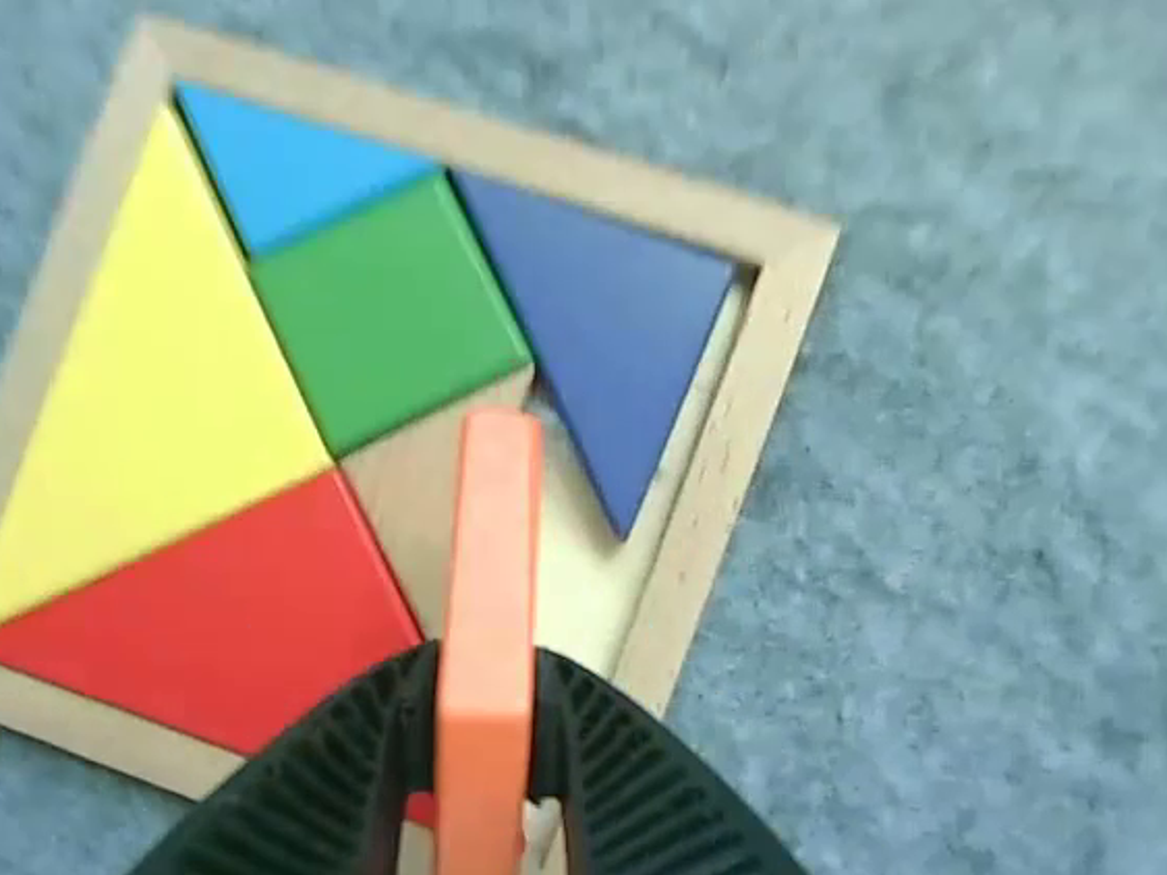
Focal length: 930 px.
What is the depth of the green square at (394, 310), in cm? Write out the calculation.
True size ≈ 3.6 cm
Opposite edges: (290, 363), (486, 264)
Size in pixels = sqrt((486 - 290)^2 + (363 - 264)^2) = 220 px
Distance = focal length * true size / size in pixels = 930 * 3.6 / 220 = 15.2 cm
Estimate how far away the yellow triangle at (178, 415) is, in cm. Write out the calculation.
True size ≈ 4.8 cm
Opposite edges: (58, 369), (317, 469)
Size in pixels = sqrt((317 - 58)^2 + (469 - 369)^2) = 278 px
Distance = focal length * true size / size in pixels = 930 * 4.8 / 278 = 16.1 cm
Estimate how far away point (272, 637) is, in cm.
14.9
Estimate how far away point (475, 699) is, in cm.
10.5
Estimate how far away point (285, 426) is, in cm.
15.2
